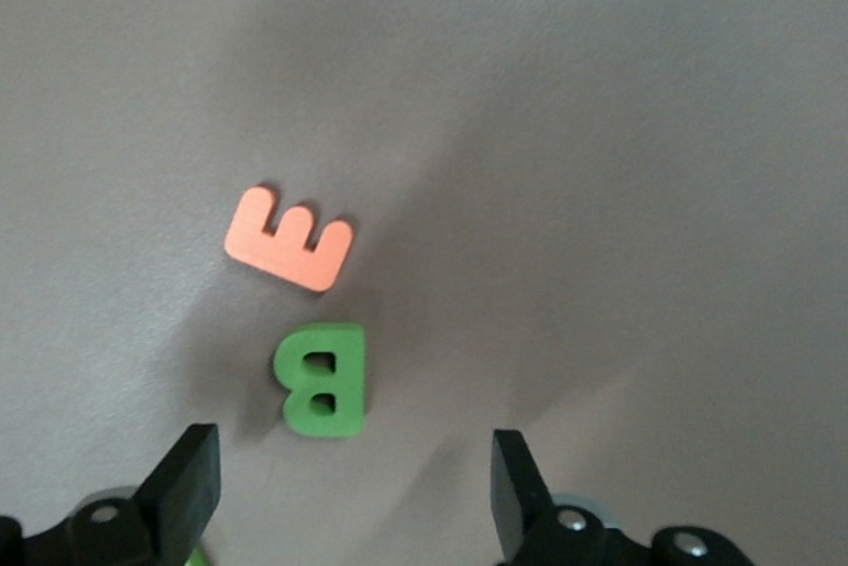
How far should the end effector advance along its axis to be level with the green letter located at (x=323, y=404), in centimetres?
Approx. 0.9 centimetres.

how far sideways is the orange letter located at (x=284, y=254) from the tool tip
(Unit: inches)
Best guess: 0.7 inches to the left.

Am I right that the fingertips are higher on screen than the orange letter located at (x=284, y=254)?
No.

